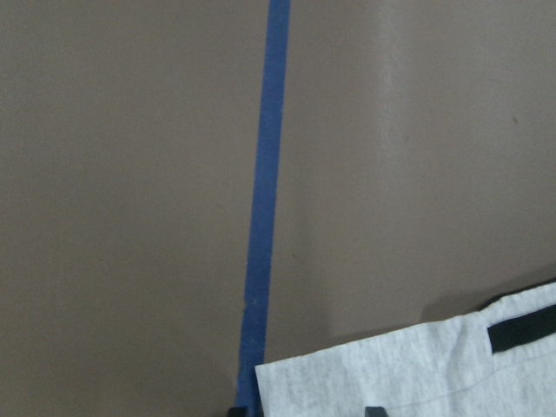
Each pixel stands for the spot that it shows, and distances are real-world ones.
The point at (180, 340) lies at a distance from the point at (543, 391) of about 15.8 centimeters.
Measured in 3D, the distance from the point at (76, 94) to the point at (394, 178) is 14.2 centimeters.
The z-distance from the camera to the point at (180, 340) is 15.8 centimeters.
